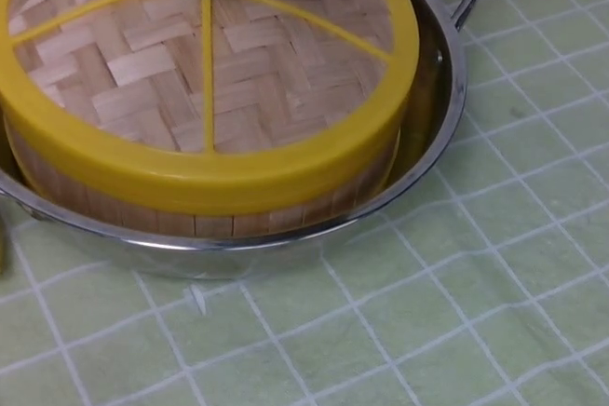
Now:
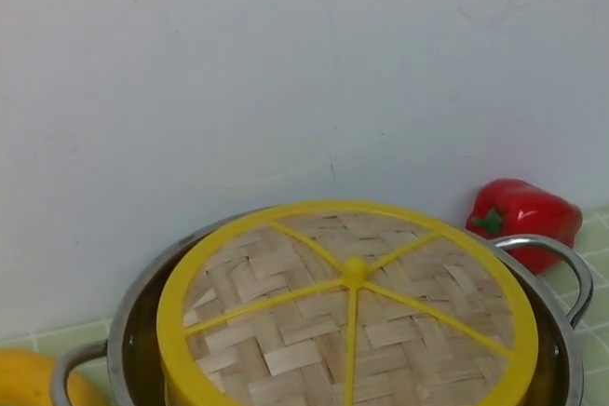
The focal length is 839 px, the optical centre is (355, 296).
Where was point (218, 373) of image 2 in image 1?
[55, 86]
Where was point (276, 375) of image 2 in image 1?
[123, 86]
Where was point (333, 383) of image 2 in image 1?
[191, 92]
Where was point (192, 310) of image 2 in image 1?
[18, 15]
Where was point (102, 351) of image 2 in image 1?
out of view
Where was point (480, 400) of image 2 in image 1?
[356, 107]
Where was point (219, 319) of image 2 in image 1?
[51, 24]
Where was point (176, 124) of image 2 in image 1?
out of view
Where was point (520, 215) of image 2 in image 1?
out of view
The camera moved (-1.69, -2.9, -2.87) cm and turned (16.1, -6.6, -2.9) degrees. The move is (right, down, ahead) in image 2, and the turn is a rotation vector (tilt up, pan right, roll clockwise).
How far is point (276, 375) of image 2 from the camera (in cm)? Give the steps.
In image 1: (123, 86)
Lens distortion: small
With the camera's turn undone = (123, 86) rotated by (-16.1, 6.6, 2.9) degrees = (235, 320)
Disparity in y = 320 - 375 = -55 px
Pixels from centre = 320 - 296 = 24 px
Depth = (focal length · move down - pixels from centre · move ahead) / disparity = (839 · (-2.9) - 24 · (-2.87)) / (-55) = (-2433.1 - (-68.88)) / (-55) = -2364.22 / (-55) = 43.0 cm
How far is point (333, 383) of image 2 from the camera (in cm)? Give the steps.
In image 1: (191, 92)
Lens distortion: small
With the camera's turn undone = (191, 92) rotated by (-16.1, 6.6, 2.9) degrees = (297, 328)
Disparity in y = 328 - 383 = -55 px
Pixels from centre = 328 - 296 = 32 px
Depth = (focal length · move down - pixels from centre · move ahead) / disparity = (839 · (-2.9) - 32 · (-2.87)) / (-55) = (-2433.1 - (-91.84)) / (-55) = -2341.26 / (-55) = 42.6 cm
